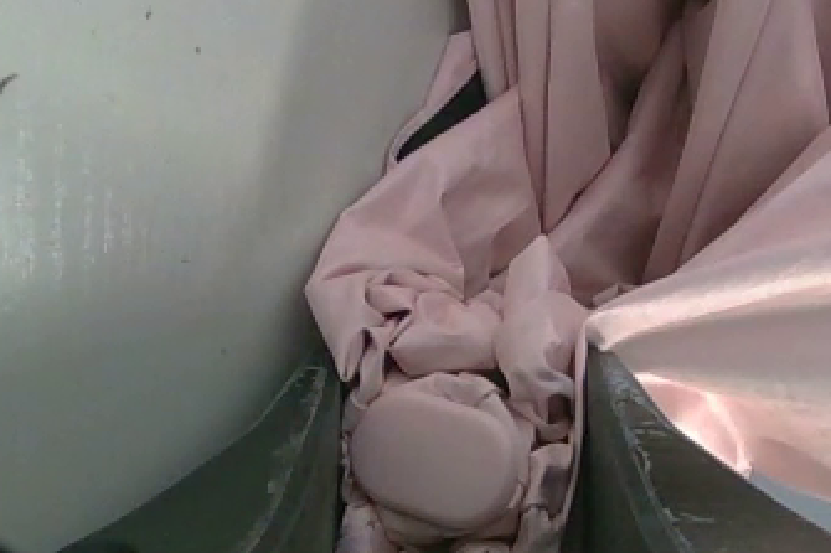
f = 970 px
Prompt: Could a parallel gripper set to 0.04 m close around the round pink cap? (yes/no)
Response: yes

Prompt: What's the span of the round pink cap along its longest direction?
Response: Approximately 0.02 m.

